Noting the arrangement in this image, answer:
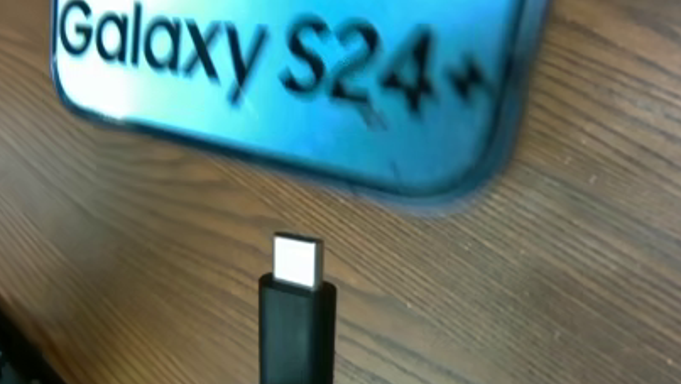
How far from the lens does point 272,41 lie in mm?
65

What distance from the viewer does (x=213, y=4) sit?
0.069 meters

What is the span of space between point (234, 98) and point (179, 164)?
28.6 cm

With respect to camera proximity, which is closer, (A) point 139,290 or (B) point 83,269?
(A) point 139,290

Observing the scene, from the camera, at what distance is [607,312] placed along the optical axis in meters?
0.237

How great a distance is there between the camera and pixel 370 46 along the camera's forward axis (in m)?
0.059

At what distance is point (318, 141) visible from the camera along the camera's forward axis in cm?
6.4

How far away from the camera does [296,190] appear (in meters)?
0.304

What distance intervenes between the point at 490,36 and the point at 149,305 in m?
0.340

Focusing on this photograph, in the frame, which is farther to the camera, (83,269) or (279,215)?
(83,269)

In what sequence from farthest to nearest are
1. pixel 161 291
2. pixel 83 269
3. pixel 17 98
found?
pixel 17 98, pixel 83 269, pixel 161 291

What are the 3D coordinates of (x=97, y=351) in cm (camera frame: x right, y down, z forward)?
(-17.2, 11.2, 37.2)

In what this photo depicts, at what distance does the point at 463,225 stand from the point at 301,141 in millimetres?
210

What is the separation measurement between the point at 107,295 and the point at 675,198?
0.335m

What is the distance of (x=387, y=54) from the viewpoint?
0.059 meters

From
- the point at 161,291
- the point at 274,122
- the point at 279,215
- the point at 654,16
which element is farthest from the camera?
the point at 161,291

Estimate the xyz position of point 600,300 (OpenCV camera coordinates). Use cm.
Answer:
(11.1, 4.6, 23.8)

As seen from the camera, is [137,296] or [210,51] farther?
[137,296]

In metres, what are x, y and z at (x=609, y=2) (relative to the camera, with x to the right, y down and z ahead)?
(0.113, -0.080, 0.241)

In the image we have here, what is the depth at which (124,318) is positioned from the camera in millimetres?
361

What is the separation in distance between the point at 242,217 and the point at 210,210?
0.079ft

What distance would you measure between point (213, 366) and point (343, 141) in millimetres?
298

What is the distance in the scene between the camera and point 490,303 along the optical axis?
0.846 feet
